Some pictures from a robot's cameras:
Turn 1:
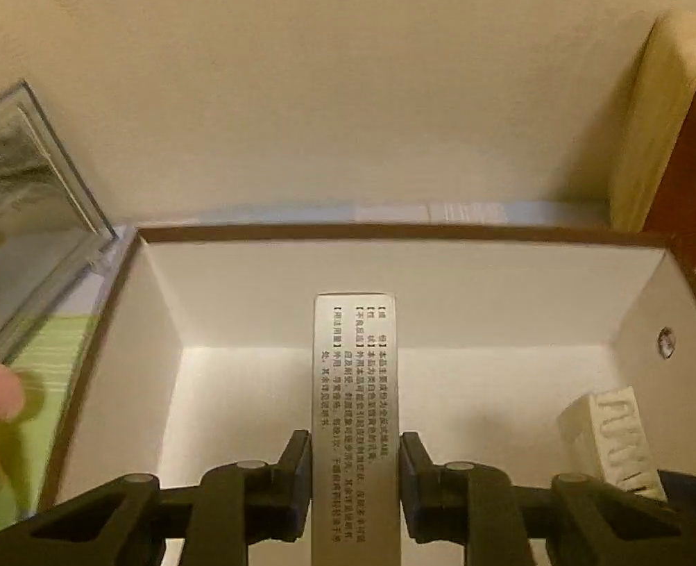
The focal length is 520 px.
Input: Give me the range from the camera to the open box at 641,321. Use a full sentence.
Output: Along the camera's viewing axis, the open box at 641,321 is 12.7 inches out.
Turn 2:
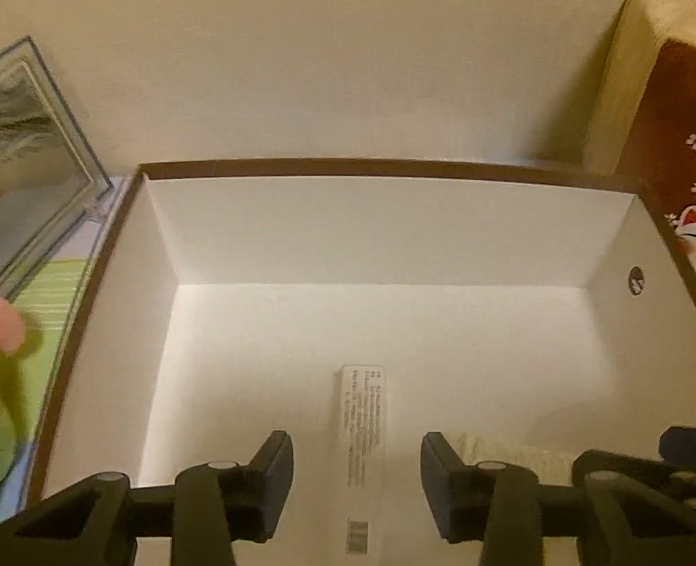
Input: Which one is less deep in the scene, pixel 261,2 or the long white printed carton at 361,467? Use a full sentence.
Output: Pixel 261,2 and the long white printed carton at 361,467 differ in depth, and the closer of them is the long white printed carton at 361,467.
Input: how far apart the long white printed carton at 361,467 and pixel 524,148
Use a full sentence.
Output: The straight-line distance between the long white printed carton at 361,467 and pixel 524,148 is 15.6 inches.
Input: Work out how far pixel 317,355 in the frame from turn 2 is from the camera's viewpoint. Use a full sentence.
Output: Measured from the camera, pixel 317,355 in the frame from turn 2 is 13.9 inches away.
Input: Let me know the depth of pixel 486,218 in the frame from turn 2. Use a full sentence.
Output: The range from the camera to pixel 486,218 in the frame from turn 2 is 13.4 inches.
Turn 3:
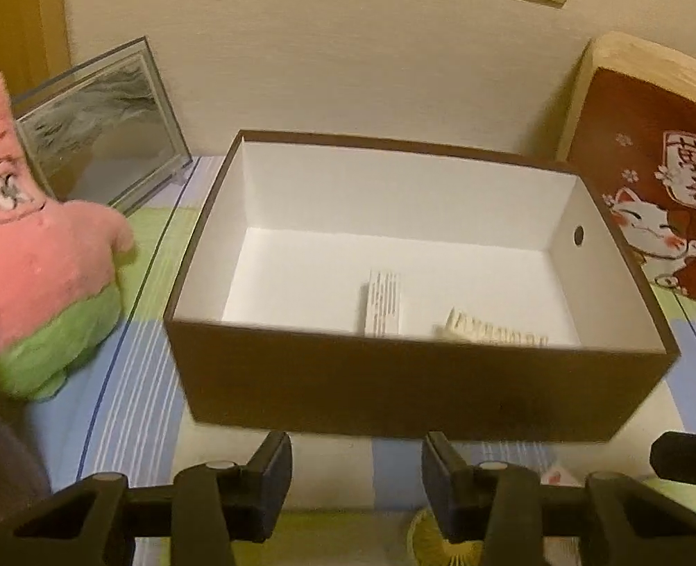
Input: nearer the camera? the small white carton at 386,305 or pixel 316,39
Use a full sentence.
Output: Of the small white carton at 386,305 and pixel 316,39, the shallower in depth is the small white carton at 386,305.
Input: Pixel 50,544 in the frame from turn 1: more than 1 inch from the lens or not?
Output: Yes
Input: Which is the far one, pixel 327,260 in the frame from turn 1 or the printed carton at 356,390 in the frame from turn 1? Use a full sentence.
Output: For pixel 327,260 in the frame from turn 1 versus the printed carton at 356,390 in the frame from turn 1, the deeper object is pixel 327,260 in the frame from turn 1.
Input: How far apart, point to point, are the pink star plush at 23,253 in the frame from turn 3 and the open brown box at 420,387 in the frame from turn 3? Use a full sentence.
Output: The estimated distance from the open brown box at 420,387 in the frame from turn 3 to the pink star plush at 23,253 in the frame from turn 3 is 11.2 inches.
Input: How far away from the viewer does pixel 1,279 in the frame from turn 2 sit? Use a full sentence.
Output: The distance from the camera to pixel 1,279 in the frame from turn 2 comes out to 14.0 inches.
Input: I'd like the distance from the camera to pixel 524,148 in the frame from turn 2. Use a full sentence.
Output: The camera is separated from pixel 524,148 in the frame from turn 2 by 20.4 inches.
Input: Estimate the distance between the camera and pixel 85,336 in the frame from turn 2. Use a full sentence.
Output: The photo places pixel 85,336 in the frame from turn 2 at a depth of 9.1 inches.
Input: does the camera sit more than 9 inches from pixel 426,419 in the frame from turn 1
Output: Yes
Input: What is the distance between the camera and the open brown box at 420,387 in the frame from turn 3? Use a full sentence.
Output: From the look of it, the open brown box at 420,387 in the frame from turn 3 is 12.7 inches from the camera.
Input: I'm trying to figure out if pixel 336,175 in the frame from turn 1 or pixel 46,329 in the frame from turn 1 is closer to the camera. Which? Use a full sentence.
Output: From the camera's viewpoint, the closer of pixel 336,175 in the frame from turn 1 and pixel 46,329 in the frame from turn 1 is pixel 46,329 in the frame from turn 1.
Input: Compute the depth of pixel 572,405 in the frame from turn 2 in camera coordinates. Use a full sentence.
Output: Pixel 572,405 in the frame from turn 2 is at a depth of 13.0 inches.
